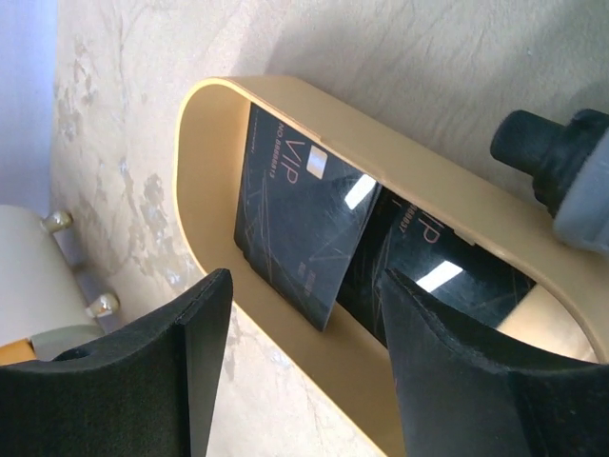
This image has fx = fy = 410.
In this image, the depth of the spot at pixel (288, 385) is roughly 0.271 m.
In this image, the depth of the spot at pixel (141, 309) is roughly 0.433 m.
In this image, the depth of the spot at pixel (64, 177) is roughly 0.481 m.
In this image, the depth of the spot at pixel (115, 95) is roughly 0.322 m.
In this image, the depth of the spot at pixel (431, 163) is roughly 0.133 m.
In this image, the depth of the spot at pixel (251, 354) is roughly 0.294 m.
